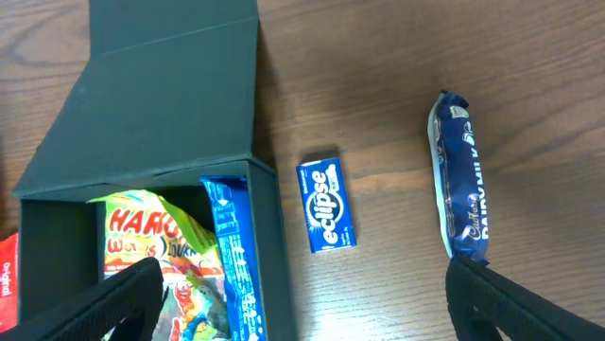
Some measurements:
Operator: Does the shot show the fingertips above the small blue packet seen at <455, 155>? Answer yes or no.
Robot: No.
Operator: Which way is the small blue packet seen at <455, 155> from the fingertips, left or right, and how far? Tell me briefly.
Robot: My estimate is 12.5 cm to the right.
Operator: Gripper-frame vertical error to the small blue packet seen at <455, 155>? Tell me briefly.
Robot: Move 2.2 cm down.
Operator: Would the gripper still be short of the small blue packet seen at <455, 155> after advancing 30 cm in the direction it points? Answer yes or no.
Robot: no
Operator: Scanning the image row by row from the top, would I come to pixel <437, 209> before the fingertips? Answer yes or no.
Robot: Yes.
